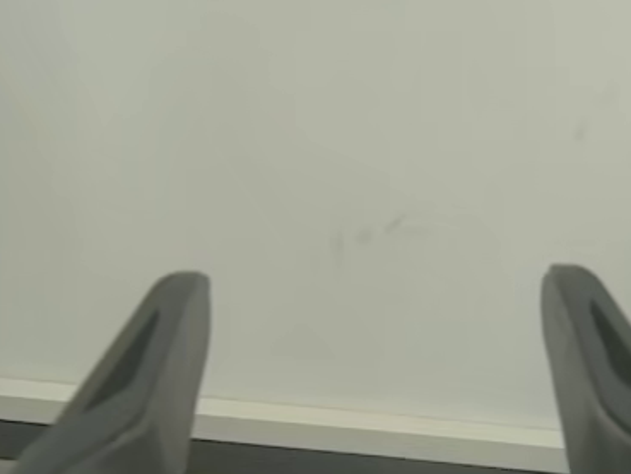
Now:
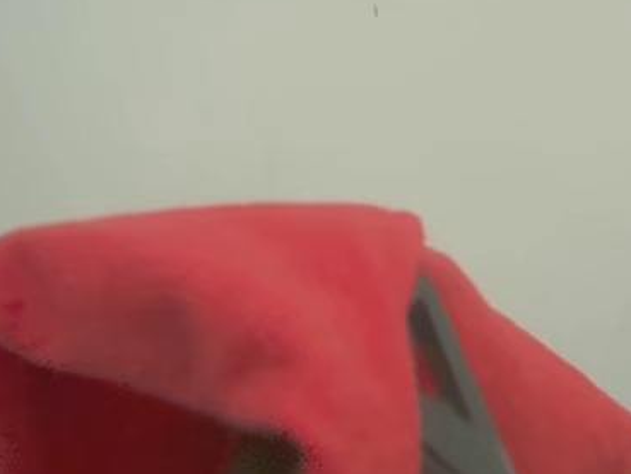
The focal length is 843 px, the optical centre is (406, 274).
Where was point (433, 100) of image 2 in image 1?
out of view
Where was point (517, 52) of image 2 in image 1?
out of view
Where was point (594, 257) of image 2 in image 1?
out of view
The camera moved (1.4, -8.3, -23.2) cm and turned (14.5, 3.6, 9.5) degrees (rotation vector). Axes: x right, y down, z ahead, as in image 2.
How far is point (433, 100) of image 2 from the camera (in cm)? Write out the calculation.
Same point in image 1: out of view, so can't triangulate
Estimated depth ≈ 57.6 cm
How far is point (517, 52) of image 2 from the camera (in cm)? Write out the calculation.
Same point in image 1: out of view, so can't triangulate
Estimated depth ≈ 56.8 cm
